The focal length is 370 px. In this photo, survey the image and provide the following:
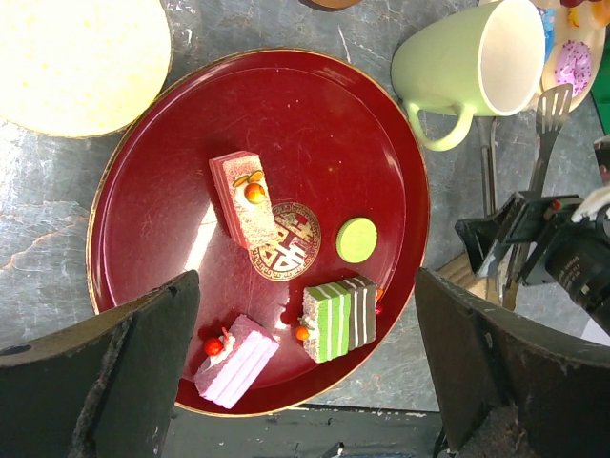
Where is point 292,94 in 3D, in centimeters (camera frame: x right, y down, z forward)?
(-1.5, -10.7, 29.5)

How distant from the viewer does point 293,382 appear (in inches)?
14.14

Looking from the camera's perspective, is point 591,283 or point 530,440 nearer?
point 530,440

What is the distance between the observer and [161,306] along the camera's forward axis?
0.113m

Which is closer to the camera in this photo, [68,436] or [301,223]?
[68,436]

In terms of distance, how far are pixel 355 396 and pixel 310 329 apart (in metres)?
0.148

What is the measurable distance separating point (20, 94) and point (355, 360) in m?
0.335

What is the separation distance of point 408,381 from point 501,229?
23.9 cm

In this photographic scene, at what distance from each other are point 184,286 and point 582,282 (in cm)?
31.8

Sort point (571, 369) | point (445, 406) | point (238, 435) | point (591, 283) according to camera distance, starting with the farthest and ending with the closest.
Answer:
point (238, 435) > point (591, 283) > point (445, 406) > point (571, 369)

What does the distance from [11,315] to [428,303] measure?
0.255 meters

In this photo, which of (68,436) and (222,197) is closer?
(68,436)

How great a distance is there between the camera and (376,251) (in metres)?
0.383

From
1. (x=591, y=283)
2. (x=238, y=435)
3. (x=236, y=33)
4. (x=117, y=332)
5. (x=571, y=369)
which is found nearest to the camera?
(x=571, y=369)

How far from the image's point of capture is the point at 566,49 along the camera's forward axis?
0.435 m

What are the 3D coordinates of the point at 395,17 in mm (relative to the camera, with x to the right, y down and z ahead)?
(76, -191, 333)

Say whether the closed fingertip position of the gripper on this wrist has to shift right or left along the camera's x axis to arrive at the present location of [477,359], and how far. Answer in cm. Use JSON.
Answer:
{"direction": "right", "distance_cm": 4.3}

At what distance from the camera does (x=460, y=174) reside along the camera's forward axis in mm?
430

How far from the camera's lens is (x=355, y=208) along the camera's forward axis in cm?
35.5

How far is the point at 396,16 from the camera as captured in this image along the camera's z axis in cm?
33.4

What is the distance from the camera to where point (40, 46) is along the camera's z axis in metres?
0.181

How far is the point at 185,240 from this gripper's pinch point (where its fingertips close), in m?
0.159

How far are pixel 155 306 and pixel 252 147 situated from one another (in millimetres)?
199

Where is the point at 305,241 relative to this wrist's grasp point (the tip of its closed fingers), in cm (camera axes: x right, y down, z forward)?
(-0.3, -0.9, 18.5)

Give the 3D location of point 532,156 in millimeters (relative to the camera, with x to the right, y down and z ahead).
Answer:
(298, -98, 498)

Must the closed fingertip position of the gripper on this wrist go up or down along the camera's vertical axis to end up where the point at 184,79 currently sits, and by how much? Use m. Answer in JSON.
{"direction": "up", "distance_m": 0.113}

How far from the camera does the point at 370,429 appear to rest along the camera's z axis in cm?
45.0
